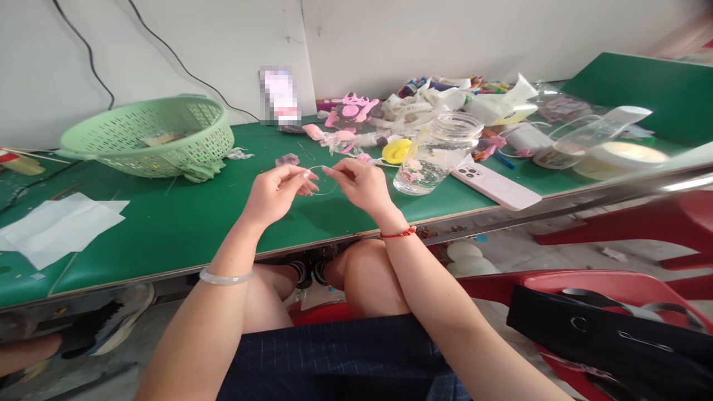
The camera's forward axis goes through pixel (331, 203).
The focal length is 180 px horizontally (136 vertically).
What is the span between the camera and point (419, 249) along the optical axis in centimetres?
24.1

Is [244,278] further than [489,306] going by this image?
No

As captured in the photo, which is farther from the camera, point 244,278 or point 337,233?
point 337,233

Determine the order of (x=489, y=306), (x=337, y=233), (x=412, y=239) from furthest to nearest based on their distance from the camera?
(x=489, y=306), (x=337, y=233), (x=412, y=239)

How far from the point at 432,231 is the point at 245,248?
3.750 feet

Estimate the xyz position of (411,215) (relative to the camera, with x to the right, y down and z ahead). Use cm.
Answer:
(16.5, 3.2, 36.5)

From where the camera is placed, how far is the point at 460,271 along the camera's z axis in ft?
2.550

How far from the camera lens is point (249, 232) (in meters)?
0.210

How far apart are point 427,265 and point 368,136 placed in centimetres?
39.1

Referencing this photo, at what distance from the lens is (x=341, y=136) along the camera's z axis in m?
0.473

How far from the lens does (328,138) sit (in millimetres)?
450

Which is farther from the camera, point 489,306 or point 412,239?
point 489,306

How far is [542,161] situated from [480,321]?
462mm

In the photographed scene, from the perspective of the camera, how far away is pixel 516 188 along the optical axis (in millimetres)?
340

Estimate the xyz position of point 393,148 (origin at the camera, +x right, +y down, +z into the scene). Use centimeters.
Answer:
(12.9, -15.1, 36.6)

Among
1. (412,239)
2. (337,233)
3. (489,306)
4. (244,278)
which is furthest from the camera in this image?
(489,306)

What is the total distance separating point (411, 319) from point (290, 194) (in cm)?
27.8

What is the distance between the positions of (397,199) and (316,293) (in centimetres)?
81.4

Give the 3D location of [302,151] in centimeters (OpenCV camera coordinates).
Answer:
(-7.4, -17.8, 45.4)

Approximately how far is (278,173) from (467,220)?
134.7 cm

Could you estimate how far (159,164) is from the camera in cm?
34.5

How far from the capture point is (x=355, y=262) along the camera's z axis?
0.921 ft

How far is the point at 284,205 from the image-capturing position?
0.749 ft
